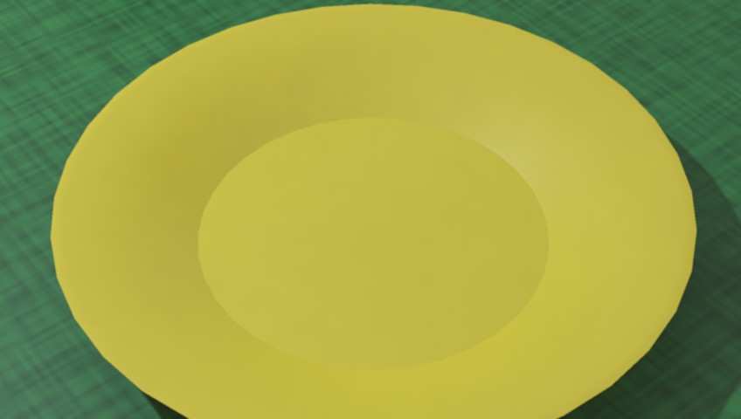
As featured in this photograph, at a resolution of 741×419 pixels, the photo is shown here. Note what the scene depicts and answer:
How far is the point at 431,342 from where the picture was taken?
35.1 cm

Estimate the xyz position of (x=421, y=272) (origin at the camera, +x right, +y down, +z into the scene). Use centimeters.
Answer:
(1.4, 1.7, 36.8)

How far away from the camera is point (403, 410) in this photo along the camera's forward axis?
32.5 centimetres

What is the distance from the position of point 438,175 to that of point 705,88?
0.312 ft

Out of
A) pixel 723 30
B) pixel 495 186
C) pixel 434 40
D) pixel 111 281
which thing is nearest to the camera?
pixel 111 281

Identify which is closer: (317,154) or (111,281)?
(111,281)

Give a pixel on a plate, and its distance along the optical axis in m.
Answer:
(373,222), 0.382 m

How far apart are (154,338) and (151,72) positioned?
0.10 metres

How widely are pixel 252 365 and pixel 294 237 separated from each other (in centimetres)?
4.9

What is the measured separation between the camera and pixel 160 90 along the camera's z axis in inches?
15.87

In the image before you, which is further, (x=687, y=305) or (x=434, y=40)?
(x=434, y=40)

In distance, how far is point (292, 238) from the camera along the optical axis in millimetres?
378

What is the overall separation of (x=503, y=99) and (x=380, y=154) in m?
0.04

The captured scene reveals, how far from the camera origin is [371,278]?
367 millimetres

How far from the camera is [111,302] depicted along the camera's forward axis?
1.135ft

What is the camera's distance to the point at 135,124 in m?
0.39

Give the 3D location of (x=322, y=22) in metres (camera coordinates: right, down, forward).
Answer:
(-0.015, -0.058, 0.425)

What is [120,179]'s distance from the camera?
380 mm
